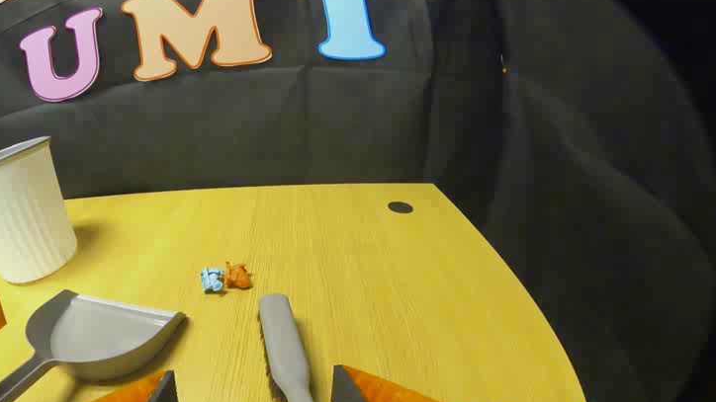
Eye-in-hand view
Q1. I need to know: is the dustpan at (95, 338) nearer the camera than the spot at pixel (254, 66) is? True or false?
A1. True

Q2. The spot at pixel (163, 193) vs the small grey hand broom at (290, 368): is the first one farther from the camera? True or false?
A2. True

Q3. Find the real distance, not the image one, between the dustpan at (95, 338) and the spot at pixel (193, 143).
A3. 680 mm

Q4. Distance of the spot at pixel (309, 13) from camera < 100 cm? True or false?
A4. True

